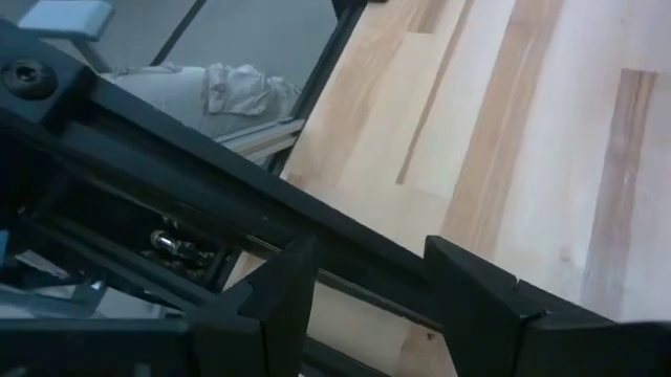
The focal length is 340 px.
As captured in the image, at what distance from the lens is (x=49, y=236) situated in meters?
0.30

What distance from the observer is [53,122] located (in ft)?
0.27

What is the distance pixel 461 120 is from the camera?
279 mm

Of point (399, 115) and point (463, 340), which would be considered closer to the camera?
point (463, 340)

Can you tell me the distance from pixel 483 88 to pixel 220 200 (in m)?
0.26

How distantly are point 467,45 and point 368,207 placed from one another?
176 mm

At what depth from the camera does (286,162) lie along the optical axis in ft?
1.00

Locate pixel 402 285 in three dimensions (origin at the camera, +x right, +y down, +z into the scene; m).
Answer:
(0.023, 0.035, 0.125)

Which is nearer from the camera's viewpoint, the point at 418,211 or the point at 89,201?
the point at 418,211

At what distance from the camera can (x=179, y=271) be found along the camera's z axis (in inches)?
9.98

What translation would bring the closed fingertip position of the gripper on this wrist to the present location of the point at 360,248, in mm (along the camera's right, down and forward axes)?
(-3, 1, 8)

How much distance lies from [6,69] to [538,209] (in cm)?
27.1

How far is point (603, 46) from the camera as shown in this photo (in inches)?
10.75

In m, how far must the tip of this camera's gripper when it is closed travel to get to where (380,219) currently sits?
0.16

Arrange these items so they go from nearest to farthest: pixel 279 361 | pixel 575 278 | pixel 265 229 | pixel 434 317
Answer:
pixel 279 361 → pixel 265 229 → pixel 434 317 → pixel 575 278

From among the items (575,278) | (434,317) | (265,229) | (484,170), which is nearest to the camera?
(265,229)

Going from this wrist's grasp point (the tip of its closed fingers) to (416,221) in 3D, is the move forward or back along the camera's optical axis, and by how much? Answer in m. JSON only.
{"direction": "forward", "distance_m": 0.146}

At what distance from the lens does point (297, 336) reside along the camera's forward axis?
8.4cm

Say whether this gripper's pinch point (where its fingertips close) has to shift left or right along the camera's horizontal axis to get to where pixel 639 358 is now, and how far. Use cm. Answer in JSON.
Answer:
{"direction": "right", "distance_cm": 2.4}

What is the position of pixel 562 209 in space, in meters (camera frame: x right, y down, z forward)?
(0.154, 0.013, 0.233)

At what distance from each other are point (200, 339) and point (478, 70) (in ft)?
1.03

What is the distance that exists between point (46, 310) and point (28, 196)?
11.2 cm

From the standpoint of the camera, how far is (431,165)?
270 mm

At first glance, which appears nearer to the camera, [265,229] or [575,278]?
[265,229]

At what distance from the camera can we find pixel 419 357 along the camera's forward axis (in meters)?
0.21

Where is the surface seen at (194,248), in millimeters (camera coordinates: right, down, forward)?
(-117, 47, 276)

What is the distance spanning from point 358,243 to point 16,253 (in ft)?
1.29
